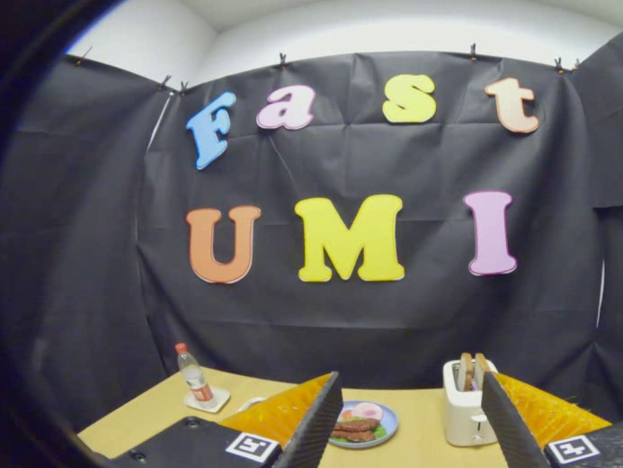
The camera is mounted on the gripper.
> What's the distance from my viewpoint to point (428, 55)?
0.970 m
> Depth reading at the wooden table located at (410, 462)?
0.377 m
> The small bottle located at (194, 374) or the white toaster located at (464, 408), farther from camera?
the small bottle
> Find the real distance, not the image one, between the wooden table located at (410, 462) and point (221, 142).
1.338 m
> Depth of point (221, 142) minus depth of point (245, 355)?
0.162 m
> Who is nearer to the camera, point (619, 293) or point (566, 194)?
point (619, 293)
